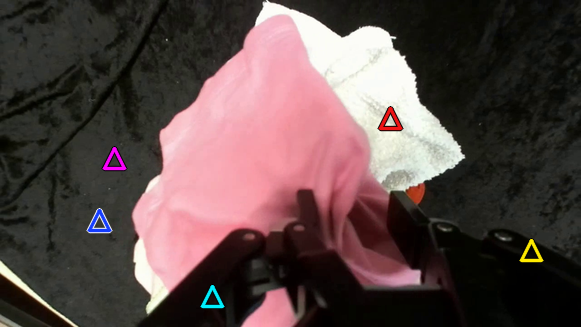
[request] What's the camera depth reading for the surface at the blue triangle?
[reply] Around 32.7 centimetres.
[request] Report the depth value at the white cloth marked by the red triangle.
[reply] It's roughly 18.3 centimetres from the lens.
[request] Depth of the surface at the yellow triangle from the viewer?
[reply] Depth: 11.1 centimetres.
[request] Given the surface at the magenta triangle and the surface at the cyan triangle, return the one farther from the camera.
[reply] Probably the surface at the magenta triangle.
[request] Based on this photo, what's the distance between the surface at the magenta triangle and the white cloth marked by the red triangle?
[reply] It's about 26.5 centimetres.
